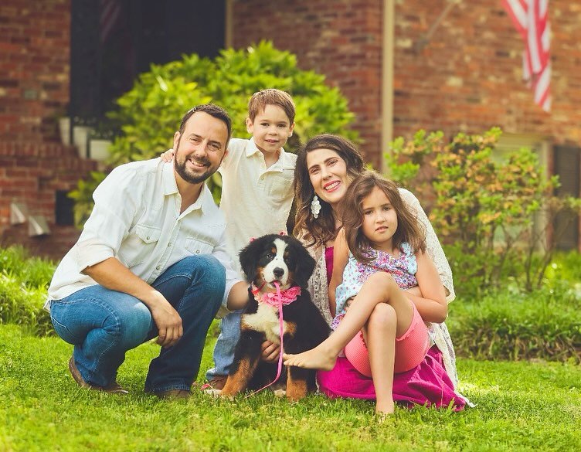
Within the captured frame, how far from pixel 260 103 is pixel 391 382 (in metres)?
1.78

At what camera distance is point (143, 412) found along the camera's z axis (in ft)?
13.1

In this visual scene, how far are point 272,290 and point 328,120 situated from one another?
4.22 meters

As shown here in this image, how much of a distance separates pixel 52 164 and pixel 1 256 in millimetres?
1784

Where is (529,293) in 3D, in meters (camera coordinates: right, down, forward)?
(2.04, 0.58, 8.13)

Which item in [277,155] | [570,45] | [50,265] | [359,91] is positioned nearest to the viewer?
[277,155]

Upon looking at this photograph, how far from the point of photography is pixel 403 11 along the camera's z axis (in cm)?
1043

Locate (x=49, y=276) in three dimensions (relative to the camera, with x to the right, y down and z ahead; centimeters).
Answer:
(-183, 39, 720)

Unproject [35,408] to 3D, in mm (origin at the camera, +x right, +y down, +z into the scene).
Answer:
(-1045, 746, 3896)

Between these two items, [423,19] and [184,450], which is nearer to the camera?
[184,450]

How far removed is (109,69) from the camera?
11.7 meters

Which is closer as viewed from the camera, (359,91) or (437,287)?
(437,287)

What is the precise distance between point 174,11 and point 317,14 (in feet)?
6.30

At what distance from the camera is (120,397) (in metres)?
4.29

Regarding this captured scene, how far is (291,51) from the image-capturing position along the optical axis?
10.6 metres

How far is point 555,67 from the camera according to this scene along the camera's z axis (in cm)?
1184

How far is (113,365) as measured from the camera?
4.37 metres

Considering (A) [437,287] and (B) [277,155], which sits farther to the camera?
(B) [277,155]

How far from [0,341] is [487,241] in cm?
465

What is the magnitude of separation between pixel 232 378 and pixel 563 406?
1726 mm

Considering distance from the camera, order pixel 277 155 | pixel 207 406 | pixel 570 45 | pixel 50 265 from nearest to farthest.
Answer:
pixel 207 406, pixel 277 155, pixel 50 265, pixel 570 45

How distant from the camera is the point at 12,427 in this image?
3533mm

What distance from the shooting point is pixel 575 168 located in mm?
11891
